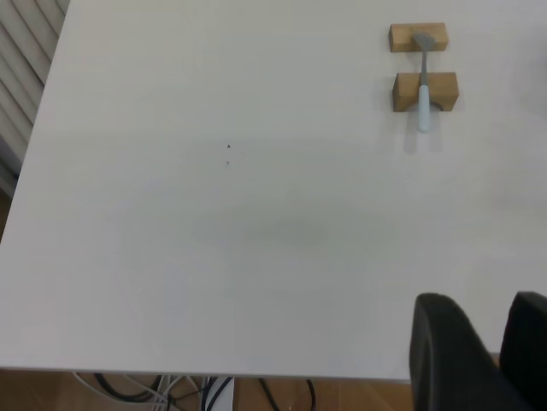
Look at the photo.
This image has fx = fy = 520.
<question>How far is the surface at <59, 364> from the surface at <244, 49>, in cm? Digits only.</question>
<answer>38.4</answer>
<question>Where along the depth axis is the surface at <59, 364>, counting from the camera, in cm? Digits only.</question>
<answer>45.8</answer>
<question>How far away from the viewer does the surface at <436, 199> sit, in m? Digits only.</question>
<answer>0.515</answer>
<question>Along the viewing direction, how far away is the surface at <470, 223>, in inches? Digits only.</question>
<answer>19.8</answer>
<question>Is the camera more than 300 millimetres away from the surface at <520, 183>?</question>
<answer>yes</answer>
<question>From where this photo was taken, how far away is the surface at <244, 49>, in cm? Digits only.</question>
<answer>60.7</answer>
